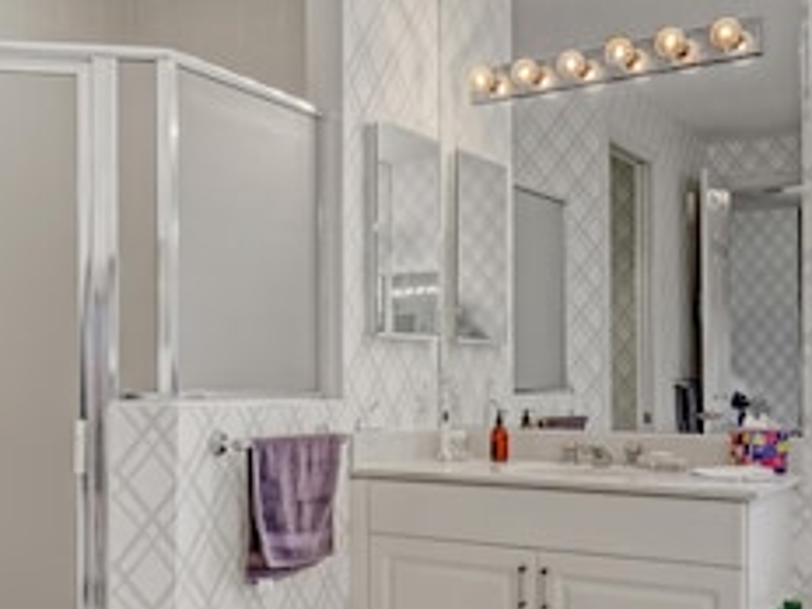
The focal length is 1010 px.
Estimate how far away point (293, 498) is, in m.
2.803
